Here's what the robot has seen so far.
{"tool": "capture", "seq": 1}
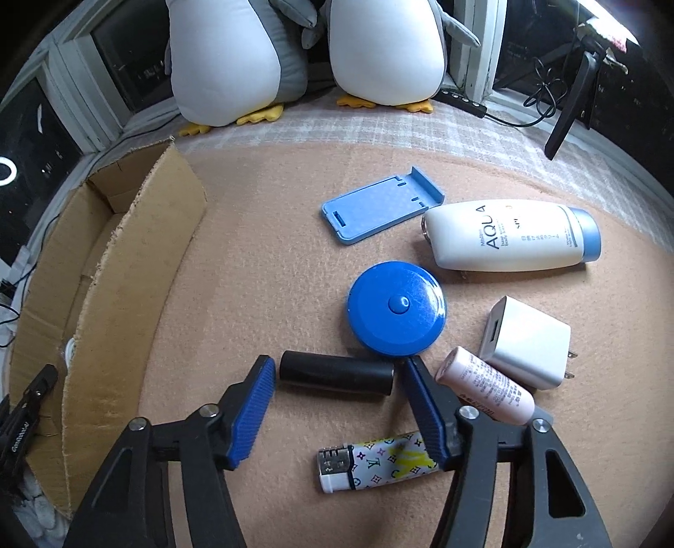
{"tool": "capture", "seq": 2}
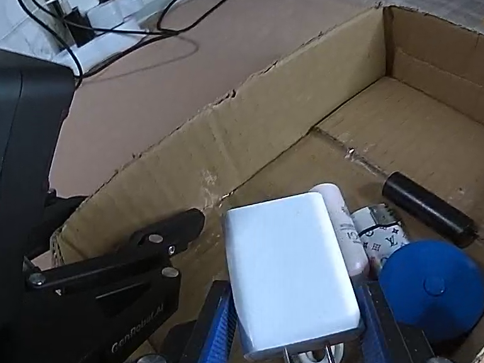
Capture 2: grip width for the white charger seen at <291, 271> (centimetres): 3.4
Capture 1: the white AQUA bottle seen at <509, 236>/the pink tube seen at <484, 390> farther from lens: white AQUA bottle
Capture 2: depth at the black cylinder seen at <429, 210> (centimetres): 19.1
